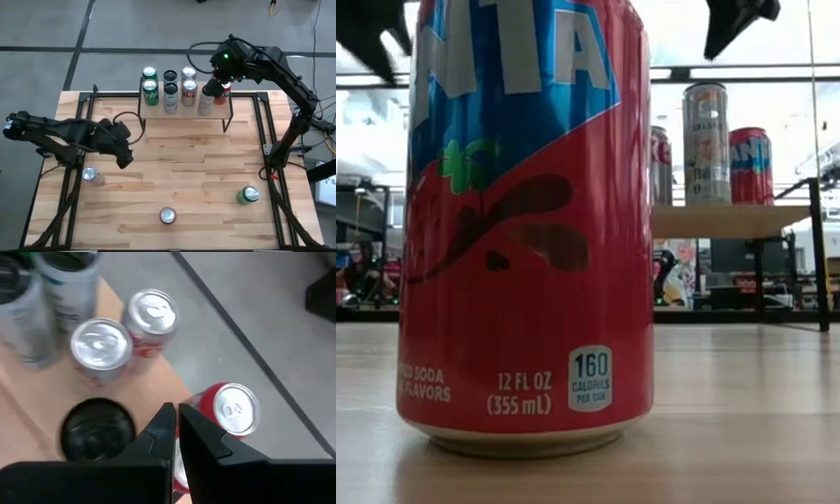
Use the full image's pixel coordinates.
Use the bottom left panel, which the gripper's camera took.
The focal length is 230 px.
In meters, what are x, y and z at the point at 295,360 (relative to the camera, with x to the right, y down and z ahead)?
(1.001, -0.135, 1.809)

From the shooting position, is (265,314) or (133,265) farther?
(265,314)

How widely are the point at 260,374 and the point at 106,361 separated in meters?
1.63

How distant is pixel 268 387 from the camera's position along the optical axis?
5.431ft

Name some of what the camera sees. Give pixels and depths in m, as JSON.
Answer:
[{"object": "red can", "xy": [231, 410], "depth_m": 0.235}, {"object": "black-topped can", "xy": [97, 430], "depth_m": 0.158}]

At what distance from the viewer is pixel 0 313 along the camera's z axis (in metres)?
0.17

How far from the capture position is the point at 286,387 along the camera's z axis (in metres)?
1.71

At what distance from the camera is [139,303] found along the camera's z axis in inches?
9.38

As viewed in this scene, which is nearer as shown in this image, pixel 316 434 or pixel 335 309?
pixel 316 434

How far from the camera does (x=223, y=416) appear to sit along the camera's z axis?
0.23m

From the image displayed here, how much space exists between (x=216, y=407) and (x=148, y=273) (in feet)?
5.24

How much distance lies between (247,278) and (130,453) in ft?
7.00

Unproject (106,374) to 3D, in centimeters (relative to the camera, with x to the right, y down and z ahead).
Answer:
(-5.9, -0.3, 21.3)

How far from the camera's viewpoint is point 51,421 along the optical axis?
41.7 centimetres

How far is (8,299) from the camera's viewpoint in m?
0.16

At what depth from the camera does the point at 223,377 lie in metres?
1.56

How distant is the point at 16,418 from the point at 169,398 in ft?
0.93

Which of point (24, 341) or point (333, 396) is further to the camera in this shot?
point (333, 396)
